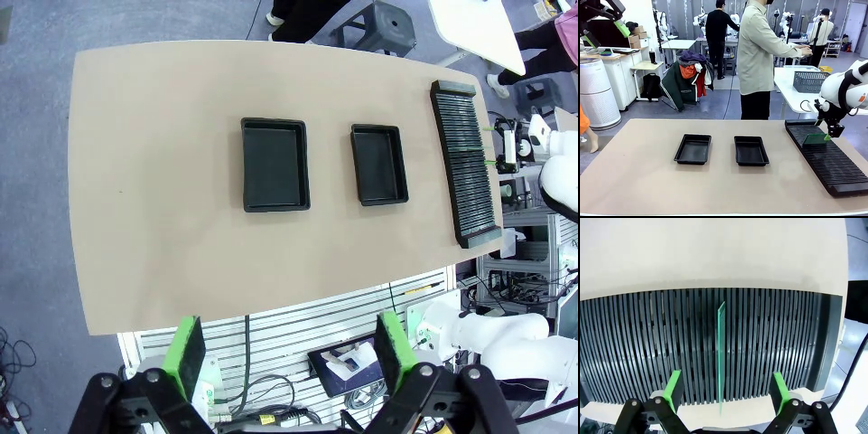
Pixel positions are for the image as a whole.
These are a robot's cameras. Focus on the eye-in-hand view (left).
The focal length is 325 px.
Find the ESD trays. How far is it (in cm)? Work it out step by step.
Position in the image: (276, 164)
Edges: (243, 165), (306, 163)
Size in the image = √((306 − 243)² + (165 − 163)²) = 63 px
Physical size ≈ 13.0 cm
Depth = focal length × physical size / size in the image = 325 × 13.0 / 63 = 67.1 cm
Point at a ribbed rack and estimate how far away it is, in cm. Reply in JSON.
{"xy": [465, 163], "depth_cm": 84.3}
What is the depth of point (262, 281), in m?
0.66
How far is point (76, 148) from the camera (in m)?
0.54
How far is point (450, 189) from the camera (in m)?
0.84
